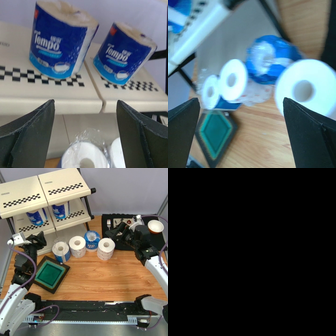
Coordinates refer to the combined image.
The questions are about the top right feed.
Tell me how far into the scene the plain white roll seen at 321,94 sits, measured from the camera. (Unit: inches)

9.3 in

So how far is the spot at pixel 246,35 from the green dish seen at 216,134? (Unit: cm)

38.1 cm

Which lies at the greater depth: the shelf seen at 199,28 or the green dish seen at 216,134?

the green dish

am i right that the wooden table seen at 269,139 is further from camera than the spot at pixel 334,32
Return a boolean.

true

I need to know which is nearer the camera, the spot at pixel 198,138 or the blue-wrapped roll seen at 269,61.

the blue-wrapped roll seen at 269,61

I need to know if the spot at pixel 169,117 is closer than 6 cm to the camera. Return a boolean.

false

